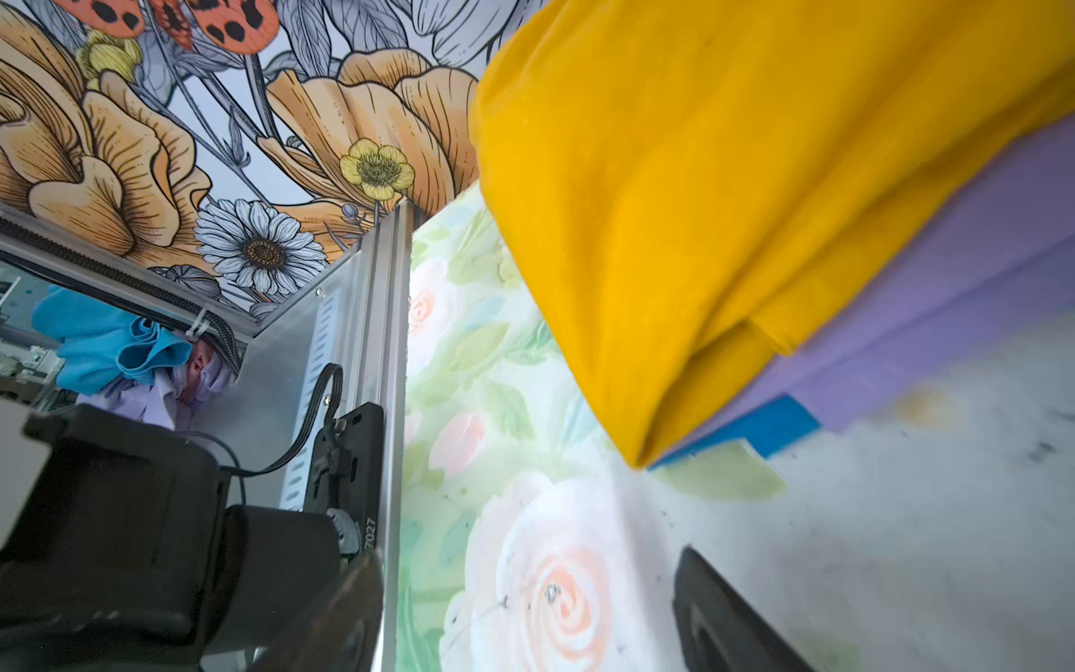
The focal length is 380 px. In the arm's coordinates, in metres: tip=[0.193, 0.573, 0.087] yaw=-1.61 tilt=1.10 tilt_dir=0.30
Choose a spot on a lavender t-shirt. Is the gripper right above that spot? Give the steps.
Lavender t-shirt: at (959, 262)
Going straight down, the gripper lands at: (622, 577)
Error right in the picture ≈ 0.111 m
Error up in the picture ≈ 0.060 m
Picture right, in the arm's axes = (cos(yaw), sin(yaw)) = (cos(-1.61), sin(-1.61)) = (-0.039, -0.999)
Picture up, in the arm's axes = (-sin(yaw), cos(yaw)) = (0.999, -0.039)
Move = error right × picture right + error up × picture up = 0.111 × (-0.039, -0.999) + 0.060 × (0.999, -0.039) = (0.056, -0.113) m
Goal = tip + move = (0.193, 0.573) + (0.056, -0.113) = (0.249, 0.460) m
Length of the move = √(0.056² + (-0.113)²) = 0.126 m
Lined up (within 0.02 m)? 0.126 ≥ 0.02, so no
